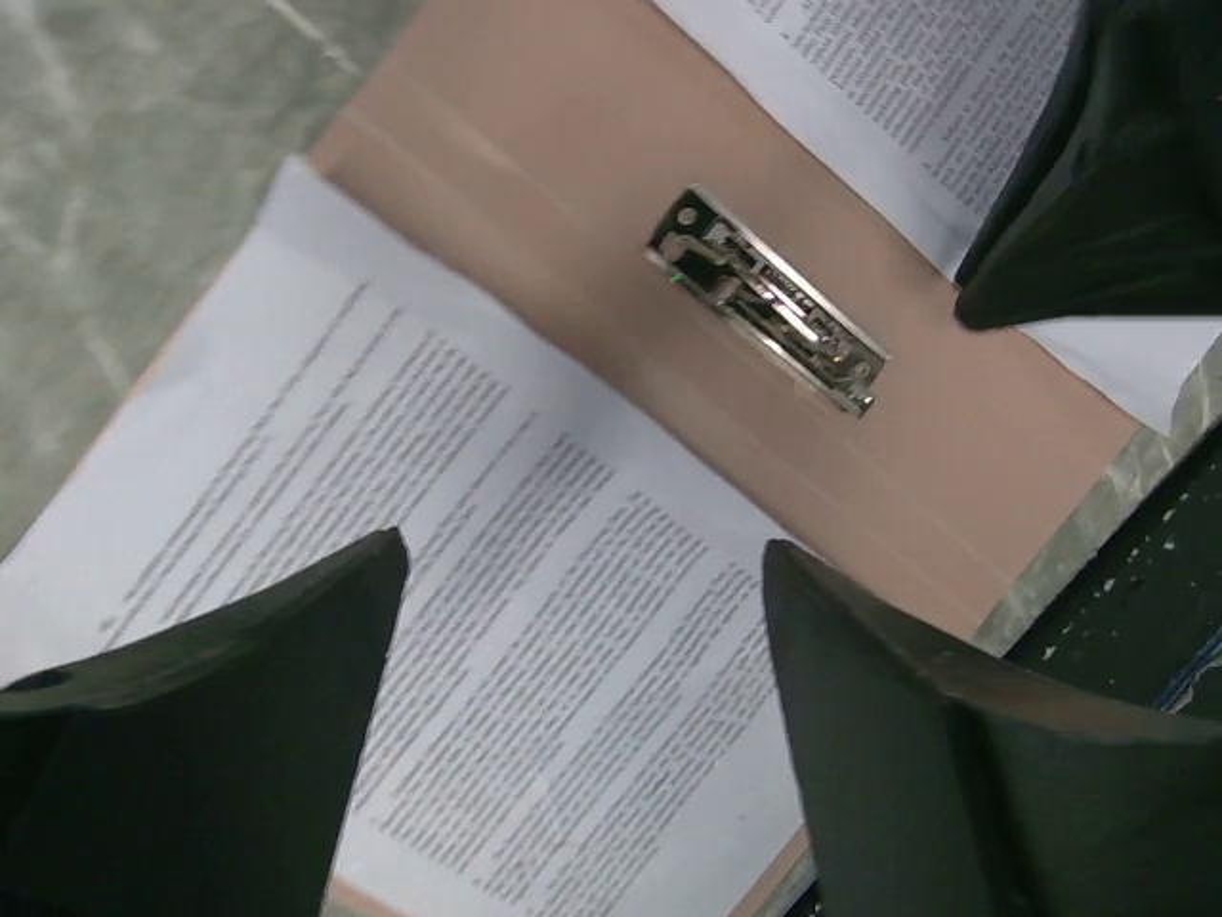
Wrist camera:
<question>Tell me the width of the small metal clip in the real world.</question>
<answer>about 29 mm</answer>
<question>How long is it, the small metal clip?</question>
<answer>about 104 mm</answer>
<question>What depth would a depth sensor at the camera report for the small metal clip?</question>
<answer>about 263 mm</answer>
